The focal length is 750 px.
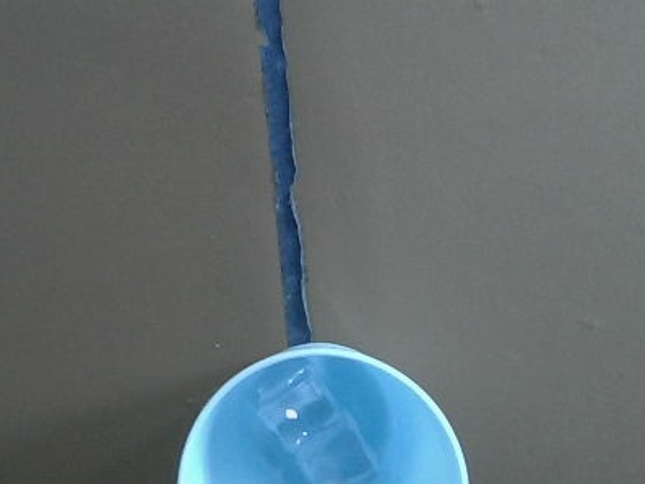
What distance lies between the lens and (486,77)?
28.3 centimetres

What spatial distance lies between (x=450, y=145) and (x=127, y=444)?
0.166 meters

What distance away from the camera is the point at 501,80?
282 mm

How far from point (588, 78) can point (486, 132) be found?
42 millimetres

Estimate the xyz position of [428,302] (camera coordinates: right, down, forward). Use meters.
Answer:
(0.039, 0.023, 0.284)

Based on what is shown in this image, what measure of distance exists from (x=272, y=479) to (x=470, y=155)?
13.9 centimetres

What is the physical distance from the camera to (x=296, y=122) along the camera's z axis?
28.3 cm

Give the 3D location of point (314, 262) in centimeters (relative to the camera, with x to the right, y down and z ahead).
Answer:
(-0.3, 0.8, 28.4)

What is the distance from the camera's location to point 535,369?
11.19 inches

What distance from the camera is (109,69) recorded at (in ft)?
0.926

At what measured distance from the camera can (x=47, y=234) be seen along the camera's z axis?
0.930 ft

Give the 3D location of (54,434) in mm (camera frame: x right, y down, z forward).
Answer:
(-103, 74, 284)

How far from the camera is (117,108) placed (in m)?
0.283

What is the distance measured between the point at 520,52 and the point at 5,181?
0.201 m

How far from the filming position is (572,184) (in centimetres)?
28.3

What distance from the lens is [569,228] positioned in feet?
0.930

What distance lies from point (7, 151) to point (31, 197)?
20 millimetres

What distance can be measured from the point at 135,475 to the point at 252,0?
0.609 feet
